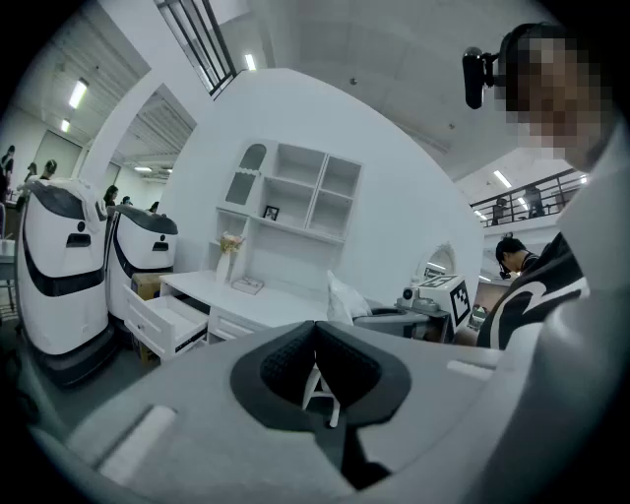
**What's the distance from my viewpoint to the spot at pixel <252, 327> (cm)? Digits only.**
62.4

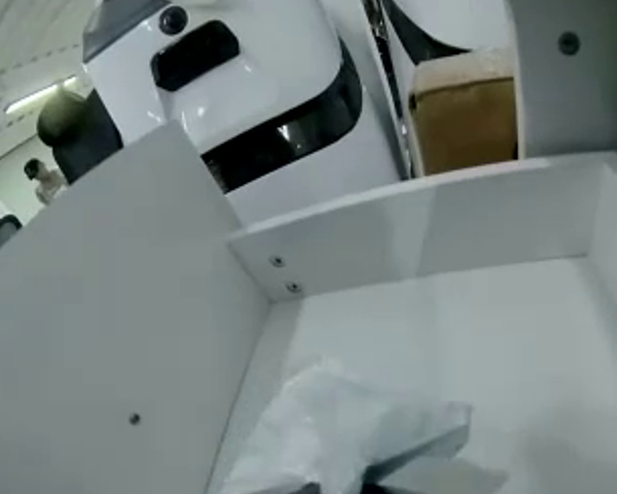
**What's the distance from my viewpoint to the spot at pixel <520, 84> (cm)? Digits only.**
17.4

